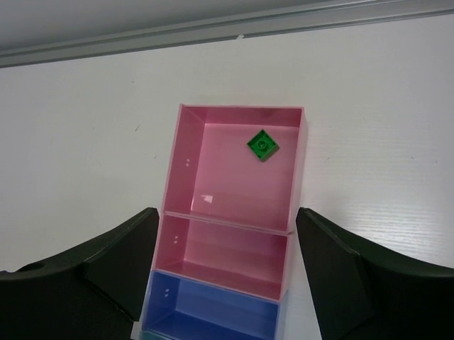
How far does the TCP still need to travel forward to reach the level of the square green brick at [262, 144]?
20.9 centimetres
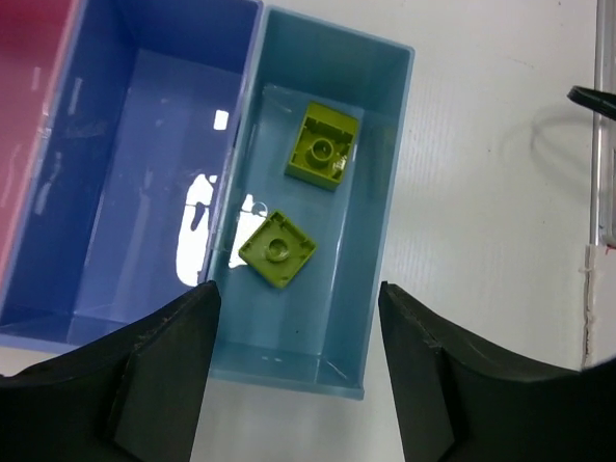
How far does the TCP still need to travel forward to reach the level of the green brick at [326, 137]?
11.7 centimetres
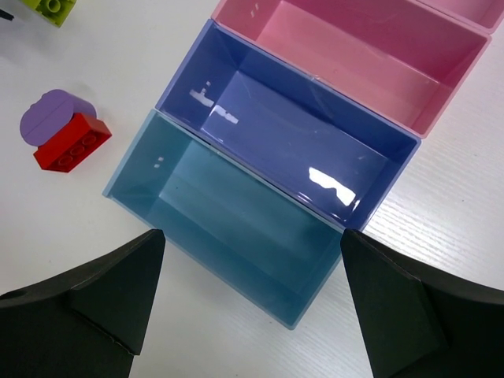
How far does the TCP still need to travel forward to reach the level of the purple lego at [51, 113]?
16.4 centimetres
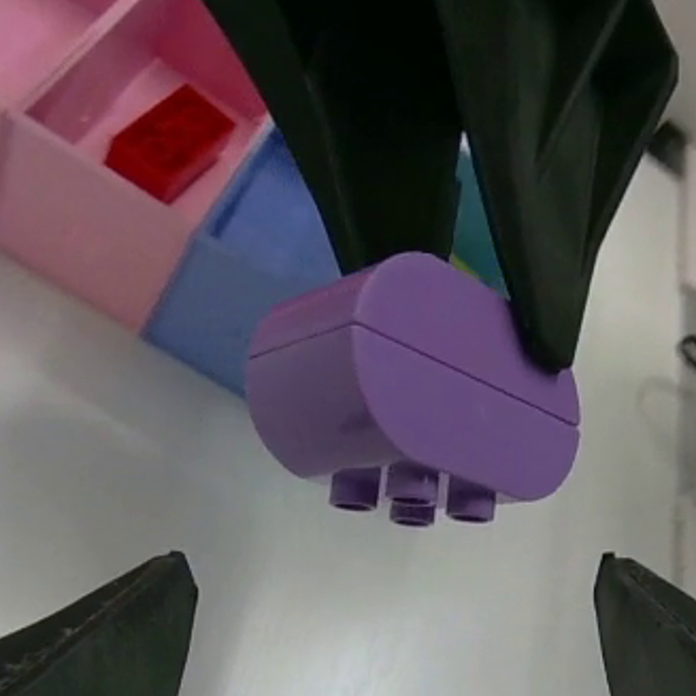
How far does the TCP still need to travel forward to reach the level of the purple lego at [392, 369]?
2.0 centimetres
